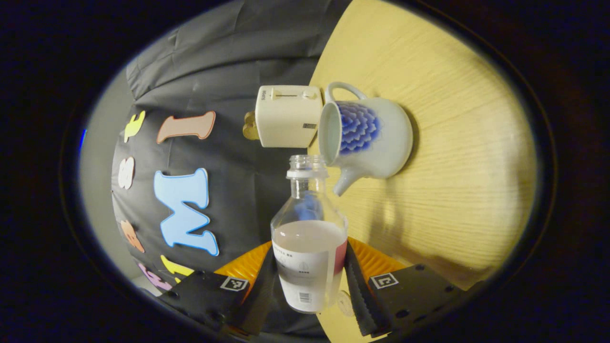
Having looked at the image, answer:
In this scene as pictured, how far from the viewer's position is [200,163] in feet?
1.58

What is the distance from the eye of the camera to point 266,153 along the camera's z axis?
21.22 inches

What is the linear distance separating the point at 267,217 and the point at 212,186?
9.57 inches

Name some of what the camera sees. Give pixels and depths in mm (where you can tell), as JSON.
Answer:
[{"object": "teapot", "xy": [367, 137], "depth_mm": 99}, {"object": "wooden table", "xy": [453, 143]}, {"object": "water bottle", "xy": [309, 238]}, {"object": "cream toaster", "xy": [287, 116], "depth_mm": 312}]

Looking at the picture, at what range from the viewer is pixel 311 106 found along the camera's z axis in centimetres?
31.3

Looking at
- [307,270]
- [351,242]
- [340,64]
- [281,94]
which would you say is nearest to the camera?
[307,270]

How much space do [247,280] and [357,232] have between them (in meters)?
0.19

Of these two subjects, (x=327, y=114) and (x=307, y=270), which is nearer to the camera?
(x=307, y=270)

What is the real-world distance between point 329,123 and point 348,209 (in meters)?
0.17

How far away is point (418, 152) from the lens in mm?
103

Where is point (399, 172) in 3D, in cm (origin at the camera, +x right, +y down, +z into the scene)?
(9.3, -0.1, 13.0)

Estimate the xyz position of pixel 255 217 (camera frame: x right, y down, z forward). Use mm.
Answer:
(-178, 179, 501)

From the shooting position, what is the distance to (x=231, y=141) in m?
0.52

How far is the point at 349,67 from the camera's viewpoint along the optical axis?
0.19 m

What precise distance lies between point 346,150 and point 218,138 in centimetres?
56.3

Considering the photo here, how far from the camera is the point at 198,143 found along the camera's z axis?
488 millimetres

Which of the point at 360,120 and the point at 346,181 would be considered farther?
the point at 346,181

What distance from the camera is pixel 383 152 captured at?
0.340 feet
